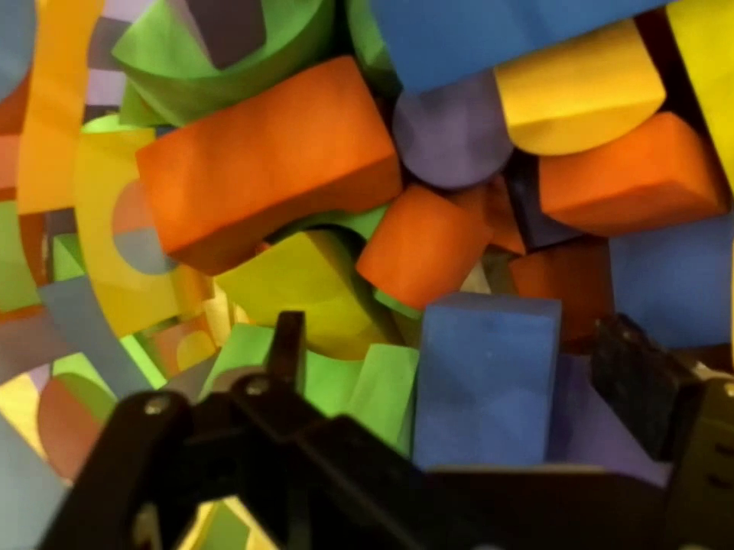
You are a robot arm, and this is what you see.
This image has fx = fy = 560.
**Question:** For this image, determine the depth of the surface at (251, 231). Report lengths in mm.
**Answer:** Depth: 188 millimetres.

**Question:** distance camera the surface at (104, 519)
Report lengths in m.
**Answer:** About 0.079 metres.

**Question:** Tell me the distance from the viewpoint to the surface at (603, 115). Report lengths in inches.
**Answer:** Depth: 5.9 inches.

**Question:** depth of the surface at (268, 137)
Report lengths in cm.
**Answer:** Close to 17.7 centimetres.

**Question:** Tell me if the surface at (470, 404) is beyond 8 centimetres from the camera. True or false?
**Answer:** True.

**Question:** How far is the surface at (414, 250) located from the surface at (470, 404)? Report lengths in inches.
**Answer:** 2.0 inches

